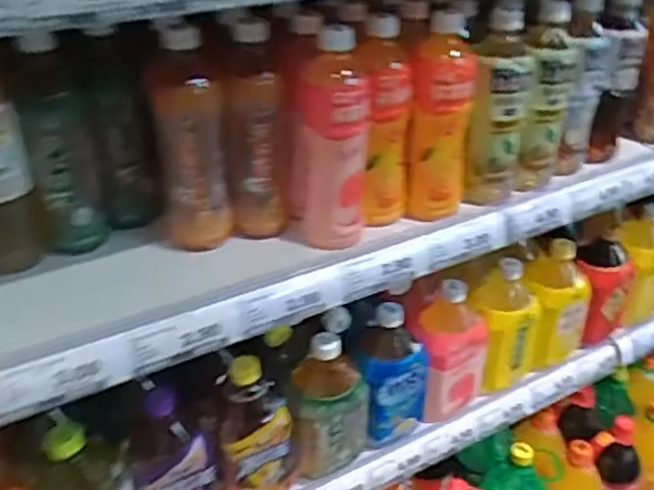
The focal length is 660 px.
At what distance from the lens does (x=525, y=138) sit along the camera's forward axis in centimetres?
72.0

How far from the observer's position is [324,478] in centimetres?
83.5

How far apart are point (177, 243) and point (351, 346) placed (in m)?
0.281

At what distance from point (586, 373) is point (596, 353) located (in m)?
0.034

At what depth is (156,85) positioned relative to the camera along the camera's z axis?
58.9 cm

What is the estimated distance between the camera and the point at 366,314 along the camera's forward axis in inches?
32.23

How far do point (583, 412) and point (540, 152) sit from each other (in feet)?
1.959

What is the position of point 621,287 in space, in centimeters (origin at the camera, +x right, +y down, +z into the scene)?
(42.7, 6.2, 96.2)

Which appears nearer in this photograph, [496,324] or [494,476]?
[496,324]

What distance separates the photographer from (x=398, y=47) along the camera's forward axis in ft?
2.057

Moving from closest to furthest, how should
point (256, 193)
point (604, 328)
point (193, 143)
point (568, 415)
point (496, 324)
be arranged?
point (193, 143) → point (256, 193) → point (496, 324) → point (604, 328) → point (568, 415)

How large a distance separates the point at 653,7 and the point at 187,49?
1.858 ft

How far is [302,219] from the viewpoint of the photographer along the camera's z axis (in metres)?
0.684

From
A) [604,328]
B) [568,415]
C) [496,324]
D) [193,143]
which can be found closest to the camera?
[193,143]

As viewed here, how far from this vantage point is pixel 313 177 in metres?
0.644

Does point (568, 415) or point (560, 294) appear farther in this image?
point (568, 415)

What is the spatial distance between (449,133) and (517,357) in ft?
1.307

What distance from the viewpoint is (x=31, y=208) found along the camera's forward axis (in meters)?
0.626

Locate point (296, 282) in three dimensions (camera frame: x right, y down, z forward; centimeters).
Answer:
(-2.9, 3.7, 64.4)

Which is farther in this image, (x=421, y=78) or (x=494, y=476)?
(x=494, y=476)

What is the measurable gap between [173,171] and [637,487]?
0.936 meters

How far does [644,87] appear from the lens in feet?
2.618

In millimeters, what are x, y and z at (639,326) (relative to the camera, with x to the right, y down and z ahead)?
(495, 129, 1050)
